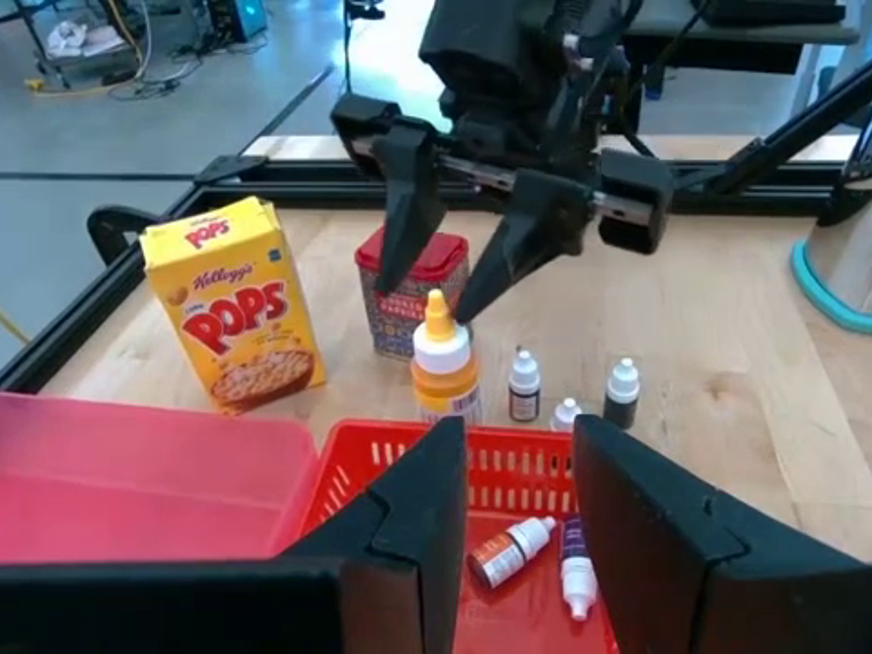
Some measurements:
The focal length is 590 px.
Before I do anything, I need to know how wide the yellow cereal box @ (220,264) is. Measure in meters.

About 0.07 meters.

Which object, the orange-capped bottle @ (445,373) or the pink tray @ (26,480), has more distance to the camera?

The pink tray.

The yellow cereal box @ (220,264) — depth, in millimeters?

About 315 millimeters.

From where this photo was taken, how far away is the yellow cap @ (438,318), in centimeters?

About 27 centimeters.

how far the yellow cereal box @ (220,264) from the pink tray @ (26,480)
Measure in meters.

About 0.18 meters.

